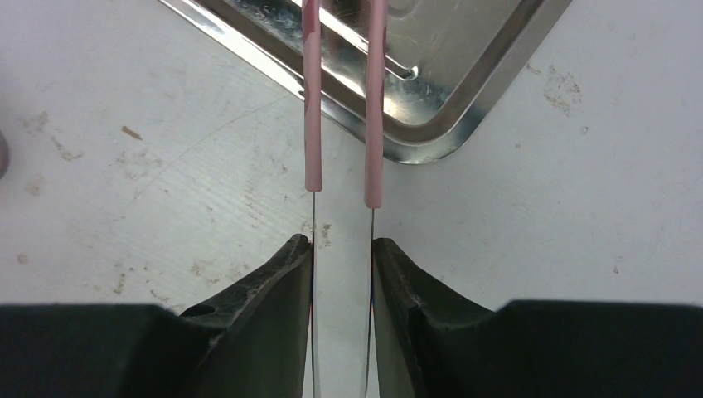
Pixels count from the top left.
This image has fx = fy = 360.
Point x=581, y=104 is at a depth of 203 mm.
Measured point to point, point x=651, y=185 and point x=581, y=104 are 67 mm apart.
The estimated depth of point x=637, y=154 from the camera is 209 mm.
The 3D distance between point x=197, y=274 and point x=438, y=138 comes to 168 mm.
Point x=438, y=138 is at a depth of 199 mm.
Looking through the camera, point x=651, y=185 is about 213 mm away.
